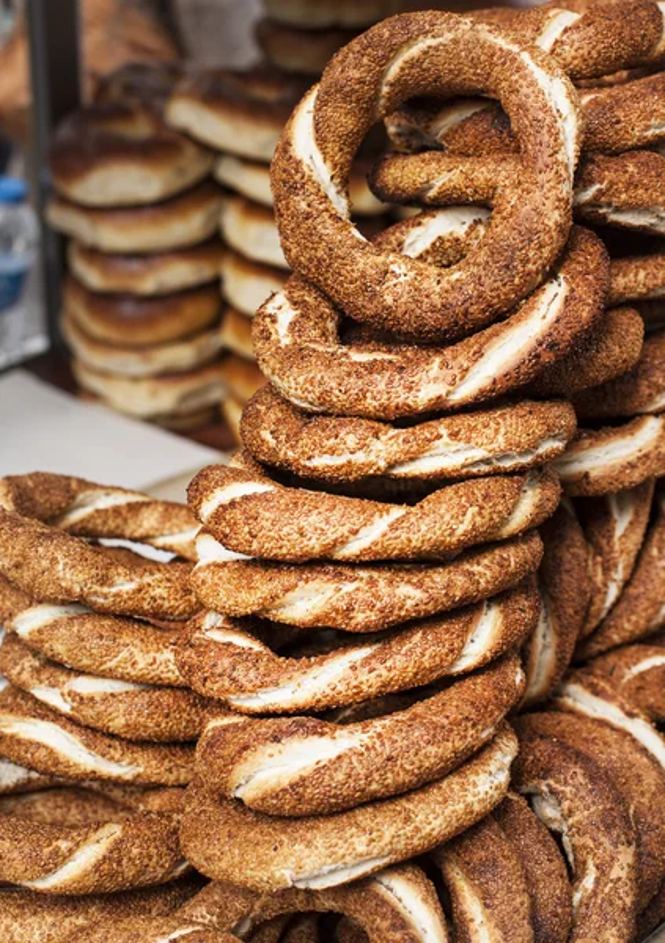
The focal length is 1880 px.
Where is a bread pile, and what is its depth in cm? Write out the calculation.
Pixel: (139, 255)
Opposite edges: (117, 73), (161, 421)
Size in pixels = √((161 − 117)² + (421 − 73)²) = 351 px
Real size ≈ 26.6 cm
Depth = focal length × real size ÷ size in pixels = 1880 × 26.6 ÷ 351 = 142.5 cm
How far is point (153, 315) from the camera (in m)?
1.424
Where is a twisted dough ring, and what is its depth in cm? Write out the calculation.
Pixel: (362, 519)
Opposite edges: (198, 516), (554, 510)
Size in pixels = √((554 − 198)² + (516 − 510)²) = 356 px
Real size ≈ 14.1 cm
Depth = focal length × real size ÷ size in pixels = 1880 × 14.1 ÷ 356 = 74.5 cm
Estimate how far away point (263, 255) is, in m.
1.353
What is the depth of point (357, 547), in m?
0.739
